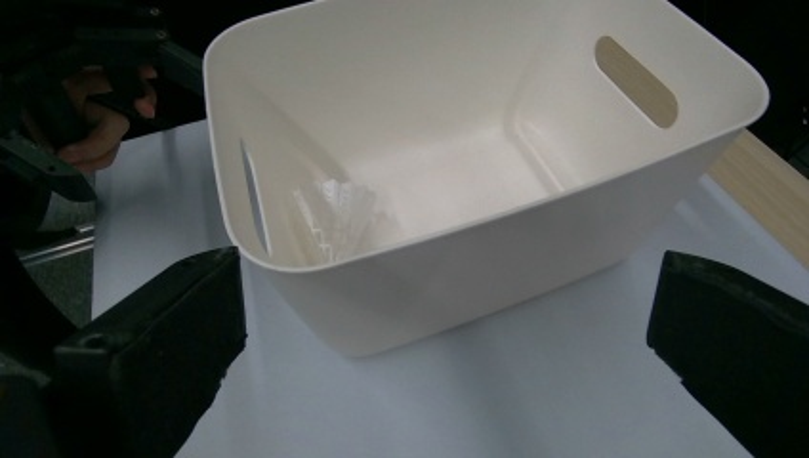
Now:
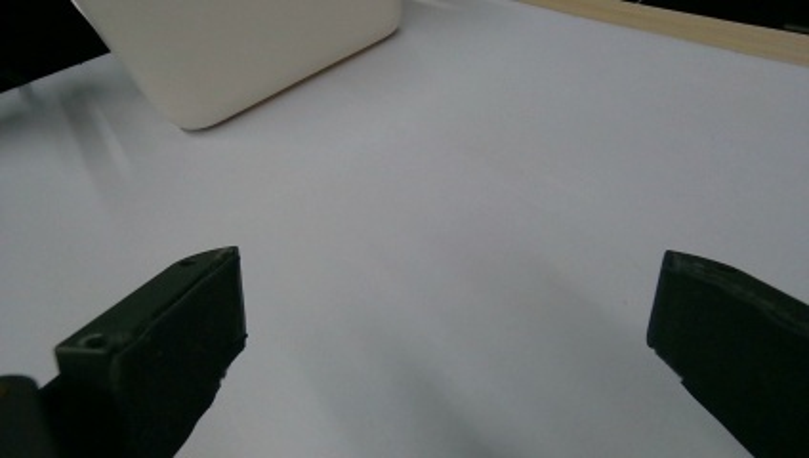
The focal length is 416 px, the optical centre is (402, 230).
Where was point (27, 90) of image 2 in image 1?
[171, 143]
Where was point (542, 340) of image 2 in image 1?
out of view
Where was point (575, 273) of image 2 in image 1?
out of view
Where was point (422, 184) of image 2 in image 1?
out of view
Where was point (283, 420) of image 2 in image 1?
out of view
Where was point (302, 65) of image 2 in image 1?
[495, 309]
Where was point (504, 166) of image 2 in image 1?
out of view
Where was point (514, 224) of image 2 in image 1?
out of view
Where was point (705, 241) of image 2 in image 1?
out of view
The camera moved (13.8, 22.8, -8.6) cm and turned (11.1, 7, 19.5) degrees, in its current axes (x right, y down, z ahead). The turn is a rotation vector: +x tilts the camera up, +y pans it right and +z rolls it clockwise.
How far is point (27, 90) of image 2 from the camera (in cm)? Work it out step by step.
Match in image 1: (171, 143)
Lens distortion: small
With the camera's turn undone = (171, 143) rotated by (-11.1, -7, -19.5) degrees = (97, 317)
Parallax in y = 317 - 90 = 227 px
Pixels from centre = 317 - 230 = 87 px
Depth = (focal length × move down - pixels from centre × move ahead) / parallax = (416 × 22.8 - 87 × (-8.6)) / 227 = (9484.8 - (-748.2)) / 227 = 10233 / 227 = 45.1 cm
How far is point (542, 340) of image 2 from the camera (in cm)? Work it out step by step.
Match in image 1: out of view, so can't triangulate
Depth by eye ≈ 17.9 cm
